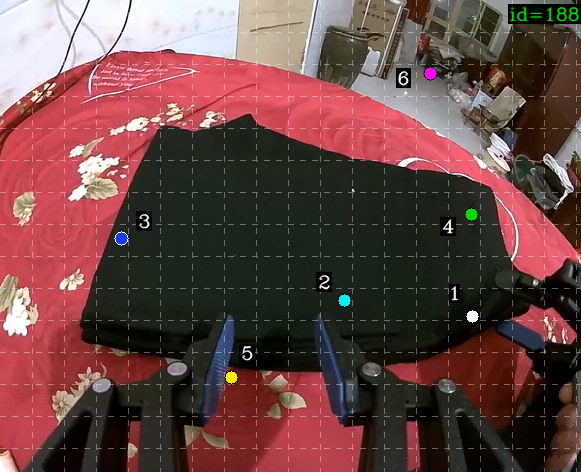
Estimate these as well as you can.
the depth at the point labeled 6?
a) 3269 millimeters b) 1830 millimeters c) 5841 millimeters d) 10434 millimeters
a
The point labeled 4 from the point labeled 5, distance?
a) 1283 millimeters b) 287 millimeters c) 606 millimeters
b
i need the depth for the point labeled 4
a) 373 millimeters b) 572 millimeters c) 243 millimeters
c
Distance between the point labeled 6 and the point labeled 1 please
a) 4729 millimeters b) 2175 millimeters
a
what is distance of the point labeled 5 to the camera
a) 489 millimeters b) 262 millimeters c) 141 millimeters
c
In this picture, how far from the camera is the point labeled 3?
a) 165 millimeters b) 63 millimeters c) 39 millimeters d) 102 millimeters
a
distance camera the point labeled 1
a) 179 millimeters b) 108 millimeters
a
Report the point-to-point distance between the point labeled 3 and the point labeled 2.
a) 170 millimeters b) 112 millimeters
a
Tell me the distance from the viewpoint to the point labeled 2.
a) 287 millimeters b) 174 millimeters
b
